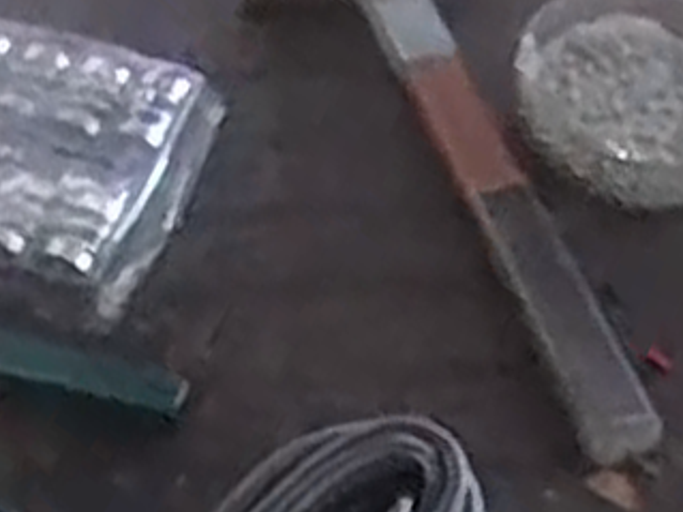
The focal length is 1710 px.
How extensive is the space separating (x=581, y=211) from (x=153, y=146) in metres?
0.199

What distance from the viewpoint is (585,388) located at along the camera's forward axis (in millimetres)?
710

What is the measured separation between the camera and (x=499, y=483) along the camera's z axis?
71.9cm

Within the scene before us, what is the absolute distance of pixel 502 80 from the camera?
2.794 feet

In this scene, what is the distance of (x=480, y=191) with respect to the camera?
0.793 m

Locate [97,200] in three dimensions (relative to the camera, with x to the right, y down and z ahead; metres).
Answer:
(-0.107, -0.025, 0.763)

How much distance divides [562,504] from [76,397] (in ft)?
0.679

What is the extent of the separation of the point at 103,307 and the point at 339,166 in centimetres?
13.9

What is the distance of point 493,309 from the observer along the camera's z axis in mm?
769

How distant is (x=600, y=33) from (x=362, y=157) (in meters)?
0.152

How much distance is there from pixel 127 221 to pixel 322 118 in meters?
0.119

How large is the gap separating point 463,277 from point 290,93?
132 millimetres

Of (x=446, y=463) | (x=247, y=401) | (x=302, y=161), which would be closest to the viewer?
(x=446, y=463)

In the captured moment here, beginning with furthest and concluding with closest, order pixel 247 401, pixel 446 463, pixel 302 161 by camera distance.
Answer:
pixel 302 161, pixel 247 401, pixel 446 463

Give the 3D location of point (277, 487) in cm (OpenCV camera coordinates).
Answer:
(-2.3, 8.5, 63.6)

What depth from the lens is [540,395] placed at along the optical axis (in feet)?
2.425

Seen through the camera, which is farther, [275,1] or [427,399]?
[275,1]

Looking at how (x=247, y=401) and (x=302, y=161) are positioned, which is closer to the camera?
(x=247, y=401)

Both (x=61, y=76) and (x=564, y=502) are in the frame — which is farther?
(x=61, y=76)

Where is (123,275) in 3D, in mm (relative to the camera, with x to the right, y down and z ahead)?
(-94, 8, 749)

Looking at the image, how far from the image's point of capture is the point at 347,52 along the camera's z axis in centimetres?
84.5

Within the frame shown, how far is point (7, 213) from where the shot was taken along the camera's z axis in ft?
2.490

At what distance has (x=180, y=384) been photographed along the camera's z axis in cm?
71.6
